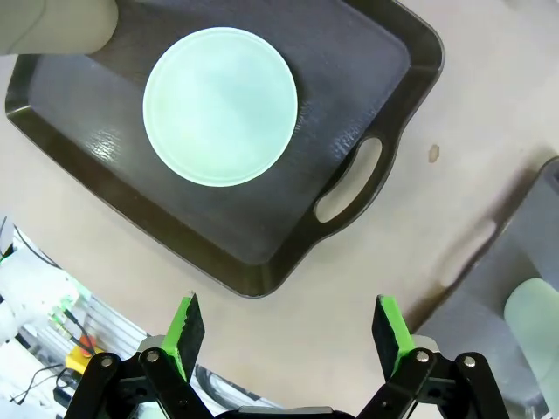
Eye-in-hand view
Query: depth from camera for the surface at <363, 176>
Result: 10.4 inches
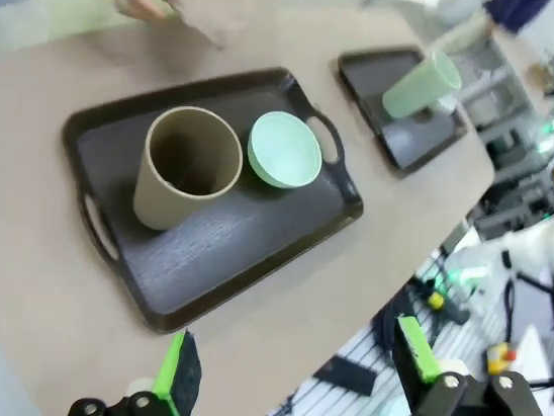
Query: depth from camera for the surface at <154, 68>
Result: 19.5 inches
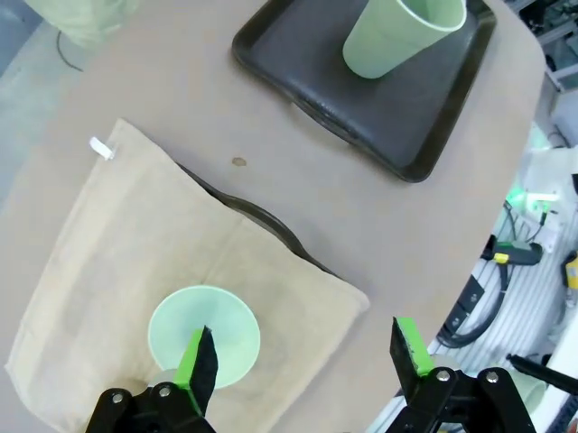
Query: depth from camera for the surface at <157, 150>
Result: 12.8 inches
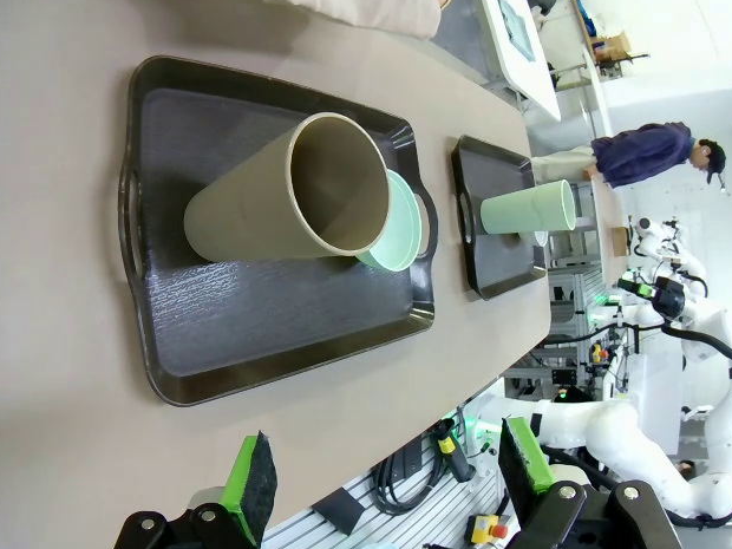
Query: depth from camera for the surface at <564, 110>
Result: 141.0 inches
